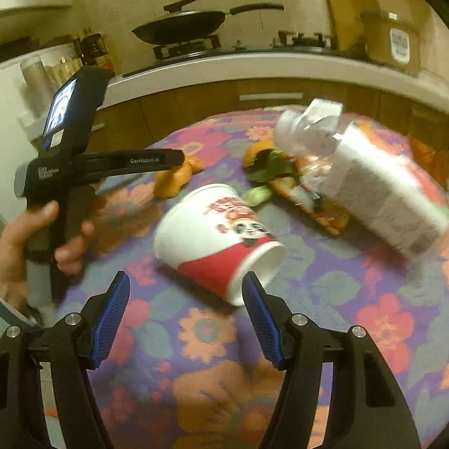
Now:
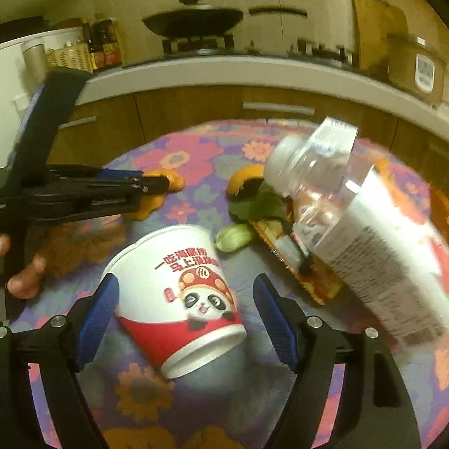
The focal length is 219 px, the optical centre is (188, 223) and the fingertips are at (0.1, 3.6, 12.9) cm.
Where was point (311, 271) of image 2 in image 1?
[323, 209]
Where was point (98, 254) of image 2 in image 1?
[139, 229]
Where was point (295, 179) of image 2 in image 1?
[297, 142]
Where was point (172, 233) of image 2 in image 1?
[209, 189]
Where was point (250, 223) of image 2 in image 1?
[268, 182]
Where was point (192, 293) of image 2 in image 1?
[239, 223]
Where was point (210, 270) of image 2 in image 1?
[247, 209]
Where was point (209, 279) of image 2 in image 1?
[248, 214]
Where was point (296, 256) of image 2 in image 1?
[309, 199]
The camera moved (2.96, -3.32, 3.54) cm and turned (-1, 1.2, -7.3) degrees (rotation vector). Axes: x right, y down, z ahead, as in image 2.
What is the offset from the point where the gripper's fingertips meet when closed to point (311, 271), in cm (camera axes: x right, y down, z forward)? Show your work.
Match in image 1: (323, 209)
Lens distortion: too large to triangulate
Depth by eye ~ 12.8 cm
Right of the camera ~ 8.3 cm
Down from the camera ~ 3.2 cm
From the fingertips = (right, down, depth) - fingertips = (8.3, 3.2, 12.8) - (0.1, 3.6, 12.9) = (8.2, -0.4, -0.1) cm
Would closing now pinch that exact spot? no
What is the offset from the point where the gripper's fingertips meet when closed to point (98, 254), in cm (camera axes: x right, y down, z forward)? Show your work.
Match in image 1: (139, 229)
Lens distortion: too large to triangulate
Depth by eye ~ 19.4 cm
Right of the camera ~ -8.5 cm
Down from the camera ~ 2.9 cm
From the fingertips = (right, down, depth) - fingertips = (-8.5, 2.9, 19.4) - (0.1, 3.6, 12.9) = (-8.6, -0.7, 6.5) cm
Would closing now pinch that exact spot? no
